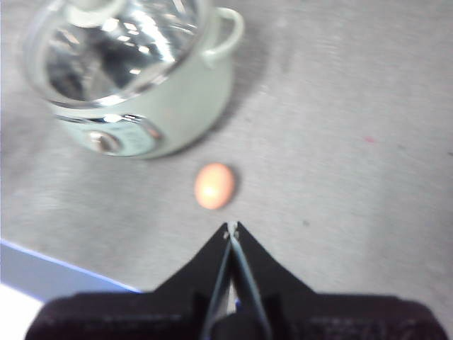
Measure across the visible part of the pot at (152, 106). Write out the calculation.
Actual size ≈ 25.0 cm
Opposite edges: (27, 79), (233, 79)
Size in the image = 233 − 27 = 206 px
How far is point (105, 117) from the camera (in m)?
0.34
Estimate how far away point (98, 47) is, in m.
0.49
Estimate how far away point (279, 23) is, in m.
0.52
